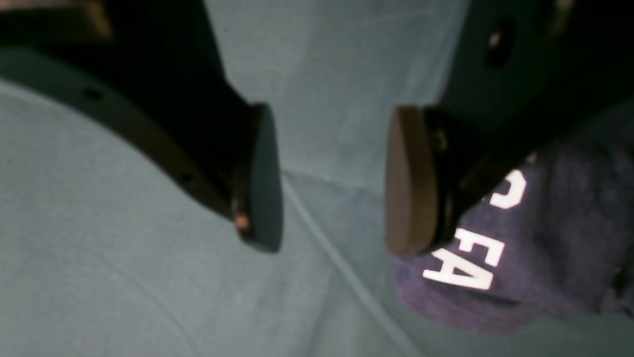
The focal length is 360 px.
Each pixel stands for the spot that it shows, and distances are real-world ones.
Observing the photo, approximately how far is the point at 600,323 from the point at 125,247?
37.7cm

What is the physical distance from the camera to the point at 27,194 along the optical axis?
0.745 ft

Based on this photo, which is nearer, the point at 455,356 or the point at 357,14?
the point at 357,14

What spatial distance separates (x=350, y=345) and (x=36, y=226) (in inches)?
9.04

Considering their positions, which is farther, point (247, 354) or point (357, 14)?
point (247, 354)

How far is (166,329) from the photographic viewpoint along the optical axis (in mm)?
258

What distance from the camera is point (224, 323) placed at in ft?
0.86

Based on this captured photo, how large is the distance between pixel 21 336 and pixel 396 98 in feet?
0.99

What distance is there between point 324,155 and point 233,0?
0.10m

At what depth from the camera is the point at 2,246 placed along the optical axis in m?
0.23

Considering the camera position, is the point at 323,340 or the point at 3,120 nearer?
the point at 3,120

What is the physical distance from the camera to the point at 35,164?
8.76 inches

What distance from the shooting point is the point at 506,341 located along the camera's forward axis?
0.29 metres

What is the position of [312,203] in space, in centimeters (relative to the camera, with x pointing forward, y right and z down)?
(24.2, -0.3, 1.7)

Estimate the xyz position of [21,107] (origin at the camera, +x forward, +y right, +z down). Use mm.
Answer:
(214, -166, -40)

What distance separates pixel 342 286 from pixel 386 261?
38 millimetres

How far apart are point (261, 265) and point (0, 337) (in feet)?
0.60

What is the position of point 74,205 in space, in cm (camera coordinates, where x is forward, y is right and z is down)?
(23.1, -15.0, 1.7)

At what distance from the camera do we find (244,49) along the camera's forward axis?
0.21m

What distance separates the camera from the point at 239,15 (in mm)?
210

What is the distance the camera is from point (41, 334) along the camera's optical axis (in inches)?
9.91
